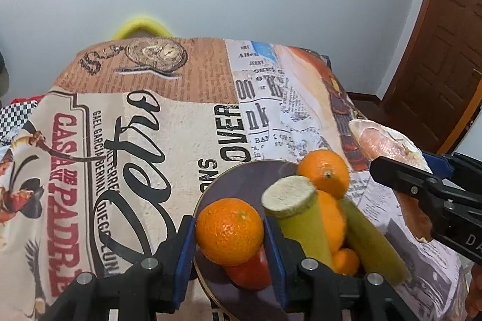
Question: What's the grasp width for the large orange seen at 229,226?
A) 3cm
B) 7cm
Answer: A

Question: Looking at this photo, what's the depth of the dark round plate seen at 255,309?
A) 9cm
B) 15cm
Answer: B

